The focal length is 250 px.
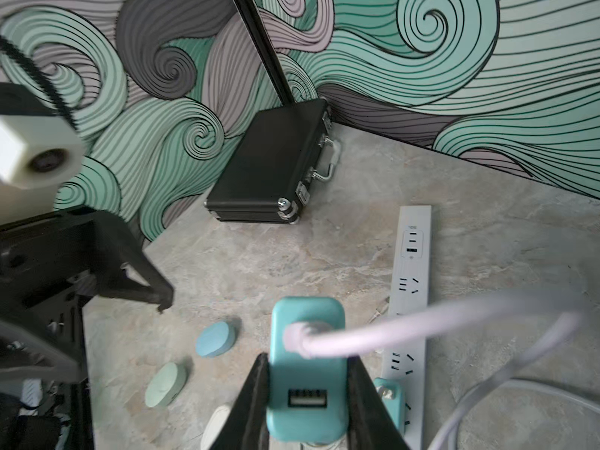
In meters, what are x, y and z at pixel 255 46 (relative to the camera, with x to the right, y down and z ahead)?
(-0.109, -0.408, 0.619)

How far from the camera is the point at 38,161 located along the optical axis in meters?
0.141

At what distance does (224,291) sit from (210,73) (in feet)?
1.524

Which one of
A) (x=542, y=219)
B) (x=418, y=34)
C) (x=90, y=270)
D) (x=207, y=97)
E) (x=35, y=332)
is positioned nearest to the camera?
(x=35, y=332)

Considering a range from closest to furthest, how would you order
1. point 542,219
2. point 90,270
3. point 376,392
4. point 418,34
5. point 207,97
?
point 376,392 → point 90,270 → point 542,219 → point 418,34 → point 207,97

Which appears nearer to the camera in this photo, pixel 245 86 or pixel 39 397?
pixel 39 397

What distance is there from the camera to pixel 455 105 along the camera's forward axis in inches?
15.56

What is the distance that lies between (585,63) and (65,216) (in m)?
0.507

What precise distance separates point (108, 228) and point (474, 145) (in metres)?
0.503

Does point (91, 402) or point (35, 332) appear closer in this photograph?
point (35, 332)

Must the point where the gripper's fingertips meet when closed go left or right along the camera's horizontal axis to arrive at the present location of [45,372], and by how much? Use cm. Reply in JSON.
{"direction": "left", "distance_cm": 13.7}

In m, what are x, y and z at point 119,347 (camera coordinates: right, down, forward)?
(-0.342, 0.216, 0.486)

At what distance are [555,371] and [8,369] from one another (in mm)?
427

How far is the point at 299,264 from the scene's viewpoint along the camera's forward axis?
1.417ft

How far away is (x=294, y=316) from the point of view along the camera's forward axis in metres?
0.082

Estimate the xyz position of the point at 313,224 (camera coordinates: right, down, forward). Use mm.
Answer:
(26, 0, 468)

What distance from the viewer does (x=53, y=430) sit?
1.330 feet

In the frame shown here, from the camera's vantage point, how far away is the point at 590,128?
29.2cm

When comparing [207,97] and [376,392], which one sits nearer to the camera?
[376,392]

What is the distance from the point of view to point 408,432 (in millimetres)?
241

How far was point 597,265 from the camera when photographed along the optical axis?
0.911ft

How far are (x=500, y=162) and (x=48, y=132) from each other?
0.525 meters

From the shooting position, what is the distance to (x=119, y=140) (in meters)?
0.547

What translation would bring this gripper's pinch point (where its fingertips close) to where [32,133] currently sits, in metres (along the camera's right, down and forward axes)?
(-0.139, -0.093, 0.035)

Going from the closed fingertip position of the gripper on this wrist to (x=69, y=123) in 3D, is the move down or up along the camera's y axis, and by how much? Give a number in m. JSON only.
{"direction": "up", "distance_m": 0.105}

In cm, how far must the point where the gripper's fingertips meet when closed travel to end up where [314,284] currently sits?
30.9

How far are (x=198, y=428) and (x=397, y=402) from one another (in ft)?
0.929
